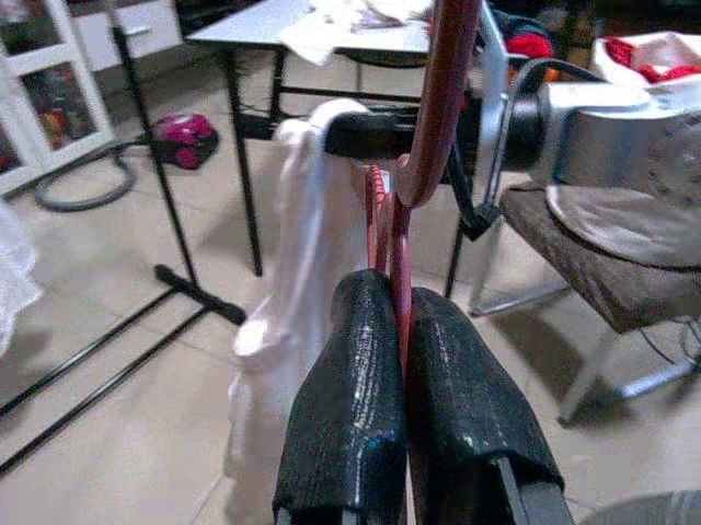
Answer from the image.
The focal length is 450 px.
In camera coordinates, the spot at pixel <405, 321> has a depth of 7.6 cm.
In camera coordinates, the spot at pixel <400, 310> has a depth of 7.8 cm.
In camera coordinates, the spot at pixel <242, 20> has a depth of 105.8 cm.
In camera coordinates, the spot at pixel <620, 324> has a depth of 79.2 cm.
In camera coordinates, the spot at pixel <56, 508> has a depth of 85.3 cm.
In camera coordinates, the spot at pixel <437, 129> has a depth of 6.7 cm.
